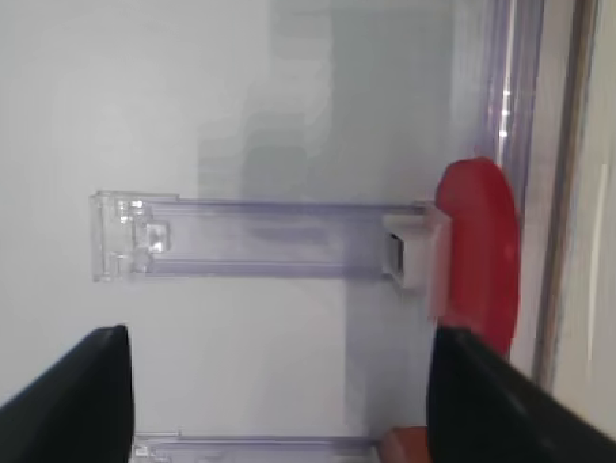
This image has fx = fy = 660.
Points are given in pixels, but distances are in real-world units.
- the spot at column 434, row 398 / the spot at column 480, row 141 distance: 19.8 cm
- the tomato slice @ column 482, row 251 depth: 23.2 cm
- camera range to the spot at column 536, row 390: 9.7 cm
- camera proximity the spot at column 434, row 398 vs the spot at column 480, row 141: The spot at column 434, row 398
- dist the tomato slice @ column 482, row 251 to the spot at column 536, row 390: 13.9 cm
